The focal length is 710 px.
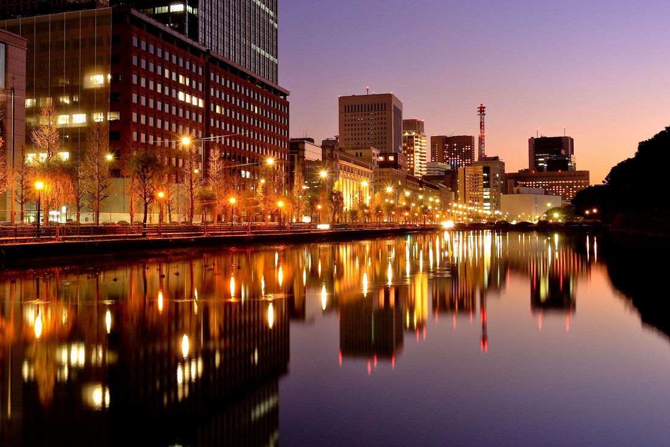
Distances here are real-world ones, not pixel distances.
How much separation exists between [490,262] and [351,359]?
121 ft

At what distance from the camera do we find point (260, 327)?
1635 centimetres

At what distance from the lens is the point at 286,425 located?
28.3 feet

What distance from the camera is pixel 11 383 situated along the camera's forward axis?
986 centimetres

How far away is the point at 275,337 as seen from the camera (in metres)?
15.0

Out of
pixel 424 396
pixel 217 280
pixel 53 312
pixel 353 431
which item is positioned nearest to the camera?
pixel 353 431

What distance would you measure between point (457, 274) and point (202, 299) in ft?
57.9

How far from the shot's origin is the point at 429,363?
12.9 m

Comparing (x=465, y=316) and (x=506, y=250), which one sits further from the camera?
(x=506, y=250)

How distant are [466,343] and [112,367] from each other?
24.5ft

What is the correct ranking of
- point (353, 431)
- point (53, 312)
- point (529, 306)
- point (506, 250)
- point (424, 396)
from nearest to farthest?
point (353, 431)
point (424, 396)
point (53, 312)
point (529, 306)
point (506, 250)

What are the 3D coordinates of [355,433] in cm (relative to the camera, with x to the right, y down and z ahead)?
(22, 242, 840)

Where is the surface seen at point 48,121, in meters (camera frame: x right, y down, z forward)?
(-30.36, -10.77, 72.04)

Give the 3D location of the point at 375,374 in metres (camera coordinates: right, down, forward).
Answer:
(0.63, 2.44, 11.83)

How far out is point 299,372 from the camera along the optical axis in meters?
11.6

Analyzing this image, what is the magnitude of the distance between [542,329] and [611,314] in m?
4.13

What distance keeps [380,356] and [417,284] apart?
1605 cm

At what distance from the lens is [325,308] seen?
20.3 meters

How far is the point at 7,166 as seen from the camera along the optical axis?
7562cm

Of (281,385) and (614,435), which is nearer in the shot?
(614,435)

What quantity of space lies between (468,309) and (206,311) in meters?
7.90

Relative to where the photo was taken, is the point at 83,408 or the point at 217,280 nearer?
the point at 83,408

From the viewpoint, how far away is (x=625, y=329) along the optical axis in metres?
18.2
